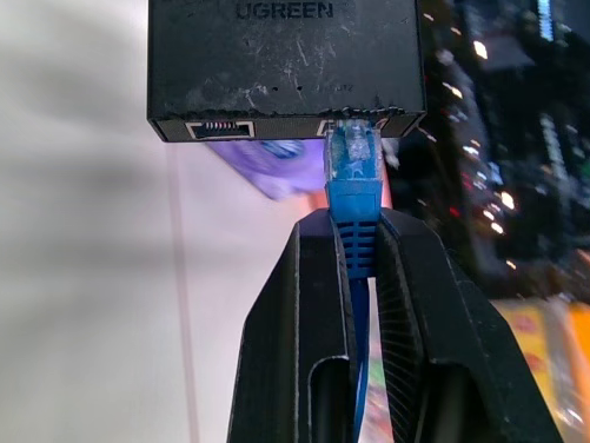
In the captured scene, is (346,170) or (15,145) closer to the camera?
(346,170)

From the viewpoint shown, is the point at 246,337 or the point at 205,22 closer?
the point at 246,337

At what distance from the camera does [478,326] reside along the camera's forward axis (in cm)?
6.7

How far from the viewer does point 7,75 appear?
18.1 cm

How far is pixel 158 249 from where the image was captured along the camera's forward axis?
0.245m

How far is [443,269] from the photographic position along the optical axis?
75 mm

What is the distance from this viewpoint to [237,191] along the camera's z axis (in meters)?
0.336

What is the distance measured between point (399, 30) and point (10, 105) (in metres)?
0.161

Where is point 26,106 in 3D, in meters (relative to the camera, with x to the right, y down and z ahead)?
(-0.113, -0.048, 0.187)

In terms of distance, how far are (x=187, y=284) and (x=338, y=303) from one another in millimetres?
208

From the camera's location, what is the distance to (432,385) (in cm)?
6.3

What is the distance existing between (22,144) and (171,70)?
127 mm

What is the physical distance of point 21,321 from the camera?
16.7cm

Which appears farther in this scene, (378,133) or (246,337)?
(378,133)

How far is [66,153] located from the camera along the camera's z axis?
200 millimetres

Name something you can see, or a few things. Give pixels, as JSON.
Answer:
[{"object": "clear plug", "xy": [351, 157]}]

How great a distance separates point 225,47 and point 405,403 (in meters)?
0.071

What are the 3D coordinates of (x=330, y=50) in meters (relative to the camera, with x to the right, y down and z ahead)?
(0.007, -0.035, 0.092)
